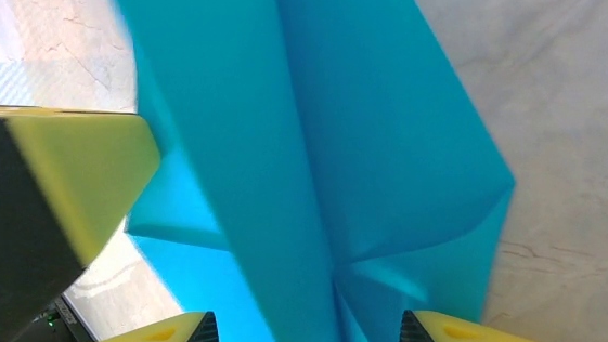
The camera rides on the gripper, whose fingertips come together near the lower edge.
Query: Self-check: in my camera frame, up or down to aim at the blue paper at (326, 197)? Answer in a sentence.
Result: Pointing the TCP at the blue paper at (326, 197) means moving it in the image up.
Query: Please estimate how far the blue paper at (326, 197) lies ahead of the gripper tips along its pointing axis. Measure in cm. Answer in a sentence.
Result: The axial distance from the jaws to the blue paper at (326, 197) is 2.7 cm.
